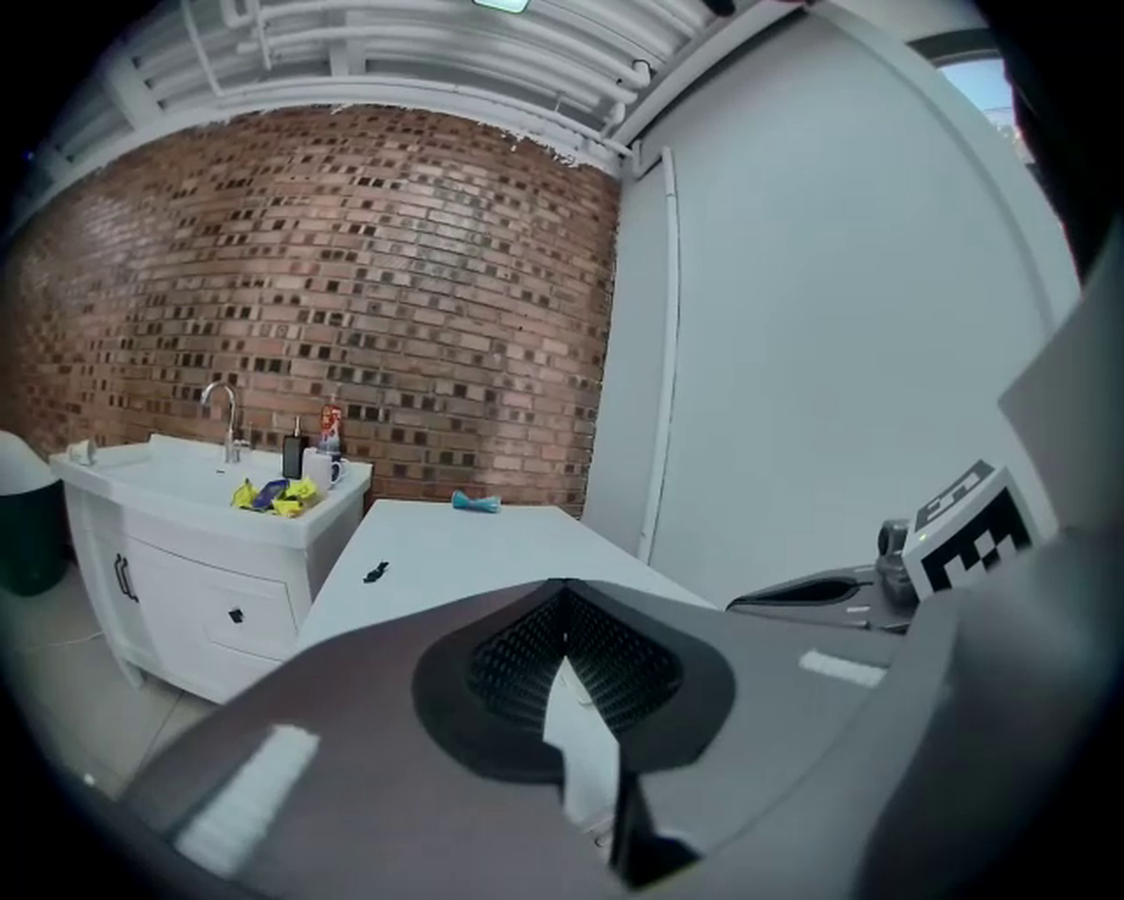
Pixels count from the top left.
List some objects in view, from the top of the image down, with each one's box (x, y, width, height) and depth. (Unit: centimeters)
1. red bottle: [320, 394, 22, 65]; 64.9 cm
2. white mug: [302, 448, 44, 46]; 56.8 cm
3. blue cloth: [451, 490, 50, 23]; 73.4 cm

